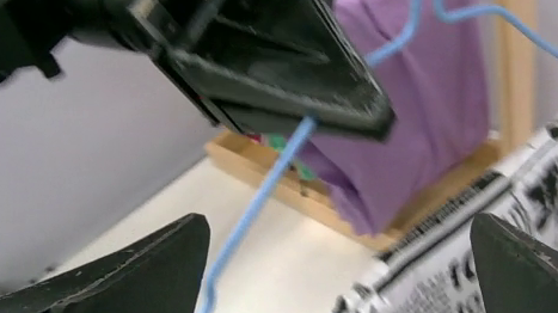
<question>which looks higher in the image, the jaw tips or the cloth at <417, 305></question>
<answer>the jaw tips</answer>
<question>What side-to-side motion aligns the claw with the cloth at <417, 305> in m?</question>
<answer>right 0.039</answer>
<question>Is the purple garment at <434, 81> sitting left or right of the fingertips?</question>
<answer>right</answer>
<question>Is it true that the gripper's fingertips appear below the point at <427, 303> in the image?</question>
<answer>no</answer>
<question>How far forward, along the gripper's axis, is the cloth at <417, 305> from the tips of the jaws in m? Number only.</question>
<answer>0.020</answer>
